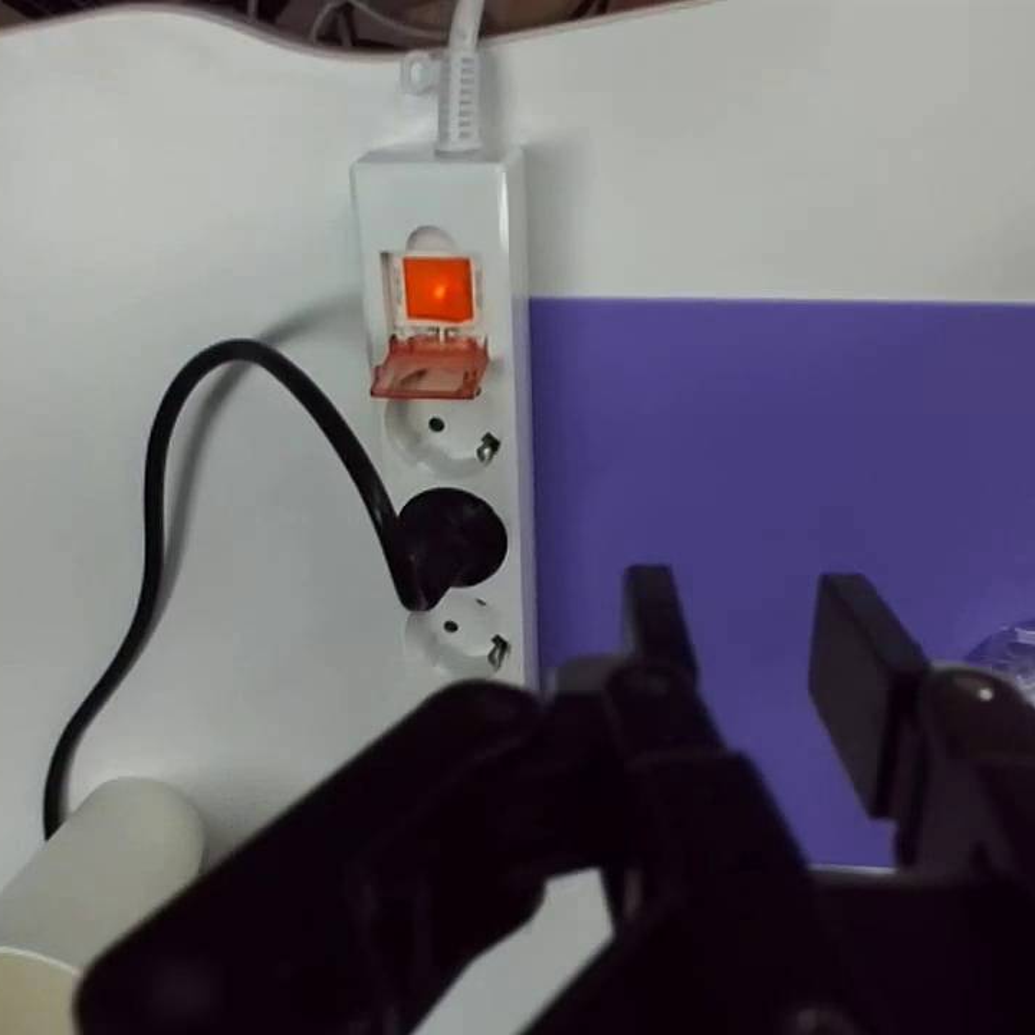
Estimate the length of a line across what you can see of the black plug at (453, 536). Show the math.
Actual size ≈ 3.6 cm
Endpoints: (434, 489), (473, 585)
Size in the image = √((473 - 434)² + (585 - 489)²) = 104 px
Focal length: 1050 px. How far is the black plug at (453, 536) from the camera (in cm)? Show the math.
Depth = focal length · actual size / size in the image = 1050 · 3.6 / 104 = 36.3 cm
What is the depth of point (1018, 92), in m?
0.33
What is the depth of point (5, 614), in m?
0.45
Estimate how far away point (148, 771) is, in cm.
48.1
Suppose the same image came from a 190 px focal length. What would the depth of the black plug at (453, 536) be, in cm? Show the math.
Depth = focal length · actual size / size in the image = 190 · 3.6 / 104 = 6.6 cm
